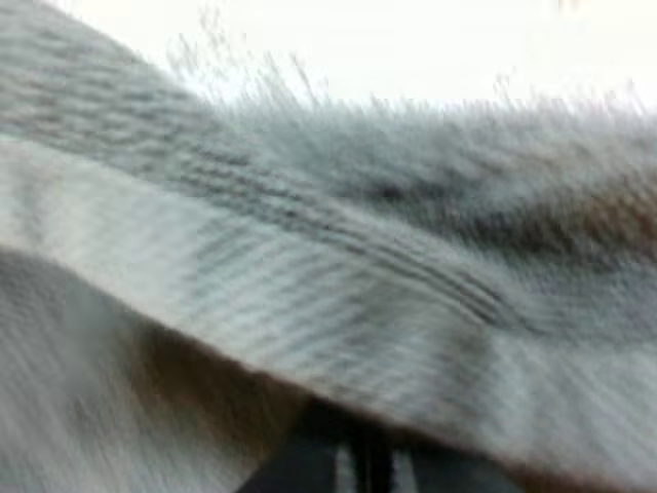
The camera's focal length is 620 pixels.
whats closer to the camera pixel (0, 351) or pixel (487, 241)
pixel (487, 241)
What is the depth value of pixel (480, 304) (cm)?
10.0 cm
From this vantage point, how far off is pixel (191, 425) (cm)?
11.7 cm
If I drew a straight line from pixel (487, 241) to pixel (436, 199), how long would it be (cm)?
1.0 cm
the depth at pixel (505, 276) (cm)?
10.0 cm
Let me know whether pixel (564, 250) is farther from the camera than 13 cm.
no
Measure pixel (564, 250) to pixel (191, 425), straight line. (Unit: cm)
7.3 cm
